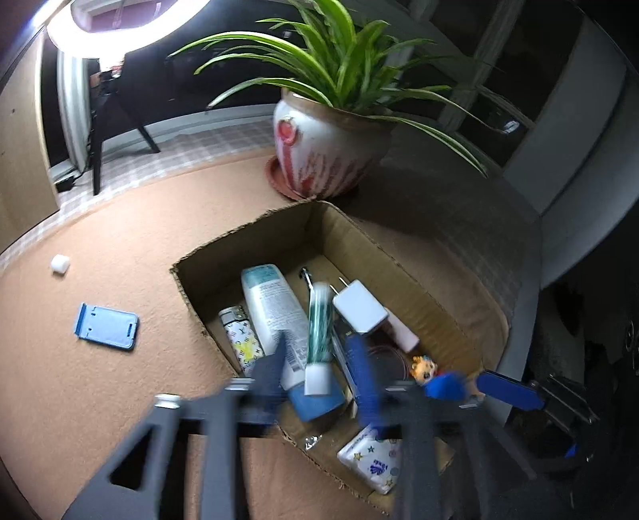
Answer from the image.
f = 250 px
i need the depth for the spot at (145, 130)
Report lengths in millimeters. Approximately 290 millimeters
I wonder if the spot at (205, 237) is further away from the camera than the spot at (471, 189). (yes/no) No
Depth difference? the spot at (149, 99) vs. the spot at (198, 451). Report lengths in millimeters. Approximately 167 millimeters
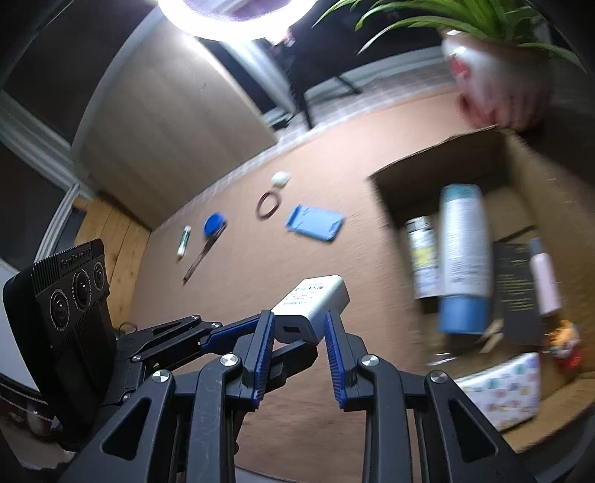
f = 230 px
i need the depth for the spot at (334, 321)
Report lengths in millimeters. Approximately 109 millimeters
I wonder if the spot at (282, 360) is further away from the camera than the spot at (363, 427). (yes/no) No
Depth difference? the spot at (107, 220) vs. the spot at (341, 201). Report lengths in millimeters. Approximately 293 millimeters
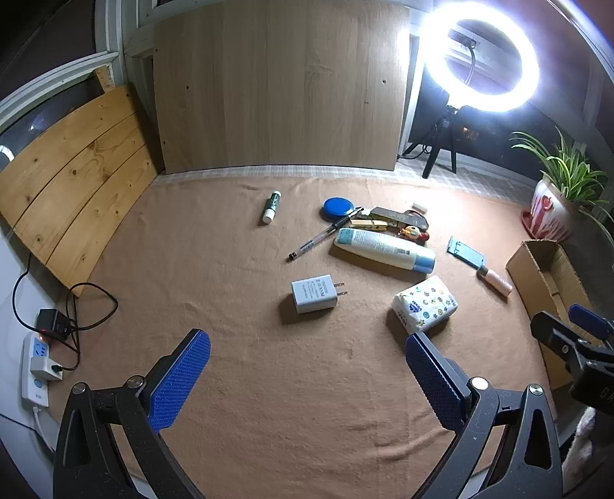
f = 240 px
i need the depth for the spot at (325, 280)
Report lengths in millimeters. Approximately 272 millimeters
I wonder if the spot at (209, 182) is further away from the camera than the spot at (400, 359). (yes/no) Yes
Depth difference? the spot at (174, 151) vs. the spot at (312, 337). Report lengths in millimeters. Approximately 195 millimeters
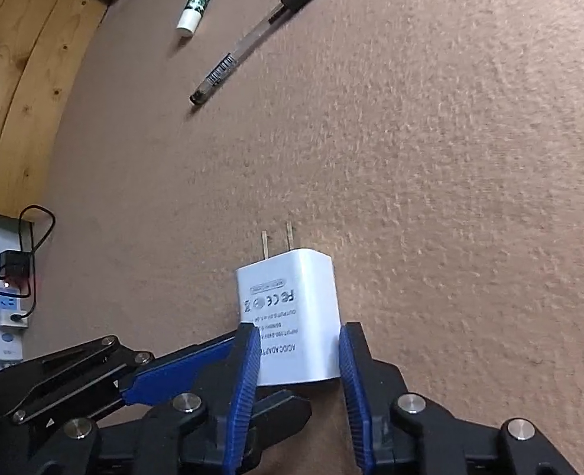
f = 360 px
i need the depth for the spot at (438, 348)
Report lengths in millimeters. Approximately 113 millimeters
Depth difference? the spot at (226, 167) vs. the spot at (489, 83). Report lengths in millimeters. Approximately 76 millimeters
